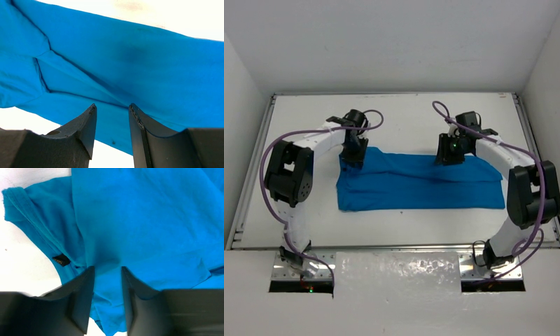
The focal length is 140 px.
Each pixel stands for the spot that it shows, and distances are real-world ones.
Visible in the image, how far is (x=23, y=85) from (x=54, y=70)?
0.097 metres

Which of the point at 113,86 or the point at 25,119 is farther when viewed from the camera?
the point at 25,119

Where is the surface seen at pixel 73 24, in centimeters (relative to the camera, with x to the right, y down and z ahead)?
(-6.1, -9.2, 20.8)

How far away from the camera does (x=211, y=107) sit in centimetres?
18.3

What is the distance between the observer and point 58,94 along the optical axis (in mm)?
269

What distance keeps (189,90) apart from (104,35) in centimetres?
14.0

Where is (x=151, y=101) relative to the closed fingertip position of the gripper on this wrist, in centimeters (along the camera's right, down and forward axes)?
(6.0, 0.2, 6.1)

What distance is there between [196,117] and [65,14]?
0.246 metres

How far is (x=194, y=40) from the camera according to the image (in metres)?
0.162

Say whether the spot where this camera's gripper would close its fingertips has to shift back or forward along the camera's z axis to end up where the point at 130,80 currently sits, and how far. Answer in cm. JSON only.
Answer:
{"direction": "forward", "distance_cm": 6.1}

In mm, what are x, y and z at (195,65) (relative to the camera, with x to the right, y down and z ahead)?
(102, -24, 171)

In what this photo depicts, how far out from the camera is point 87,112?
4.46 inches

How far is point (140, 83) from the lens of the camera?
206mm

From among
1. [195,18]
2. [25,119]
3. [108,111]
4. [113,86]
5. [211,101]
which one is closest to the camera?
[195,18]

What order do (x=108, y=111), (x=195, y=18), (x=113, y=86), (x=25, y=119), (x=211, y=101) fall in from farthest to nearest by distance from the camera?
(x=25, y=119)
(x=108, y=111)
(x=113, y=86)
(x=211, y=101)
(x=195, y=18)

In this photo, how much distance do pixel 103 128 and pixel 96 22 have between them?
0.188m

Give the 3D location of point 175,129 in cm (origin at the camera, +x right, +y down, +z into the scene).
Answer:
(9.6, 6.9, 21.4)

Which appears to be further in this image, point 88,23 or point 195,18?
point 88,23

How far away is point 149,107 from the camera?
8.50 inches

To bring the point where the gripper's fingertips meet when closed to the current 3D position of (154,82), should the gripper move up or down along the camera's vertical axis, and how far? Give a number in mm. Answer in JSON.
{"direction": "up", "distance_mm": 26}

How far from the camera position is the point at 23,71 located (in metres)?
0.278

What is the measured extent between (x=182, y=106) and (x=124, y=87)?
8.9 centimetres

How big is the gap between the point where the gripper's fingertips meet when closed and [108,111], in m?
0.102

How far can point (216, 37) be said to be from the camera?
154 mm

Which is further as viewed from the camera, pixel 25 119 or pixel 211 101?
pixel 25 119

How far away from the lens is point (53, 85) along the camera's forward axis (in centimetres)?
27.1

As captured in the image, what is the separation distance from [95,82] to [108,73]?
0.030 meters
